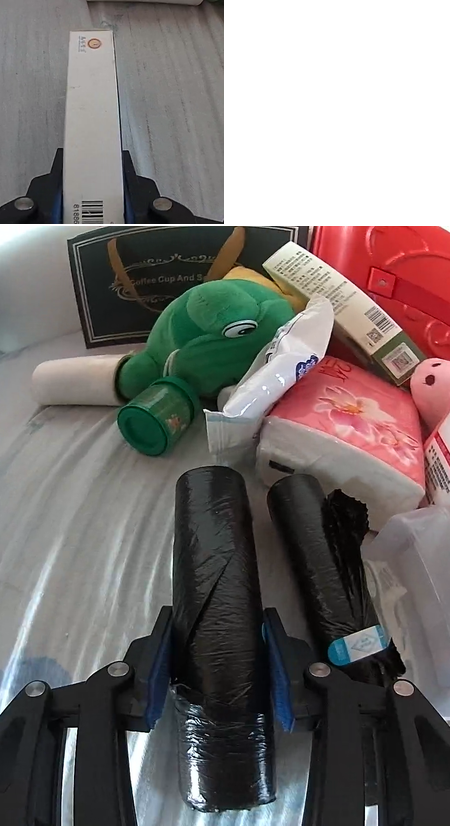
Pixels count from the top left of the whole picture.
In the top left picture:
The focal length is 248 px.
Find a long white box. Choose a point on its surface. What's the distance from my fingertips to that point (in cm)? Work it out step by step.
Where the fingertips would meet: at (90, 158), depth ≈ 13.1 cm
Long white box: at (94, 168), depth ≈ 9.2 cm
Ahead = object depth − fingertip depth = 9.2 − 13.1 = -3.9 cm
Right of the fingertips ≈ 0.2 cm
Down from the fingertips ≈ -0.6 cm
Distance = √(ahead² + right² + down²) = √((-3.9)² + 0.2² + (-0.6)²) = 4.0 cm
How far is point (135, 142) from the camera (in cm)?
14.3
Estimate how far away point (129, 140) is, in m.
0.143
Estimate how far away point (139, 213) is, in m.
0.076
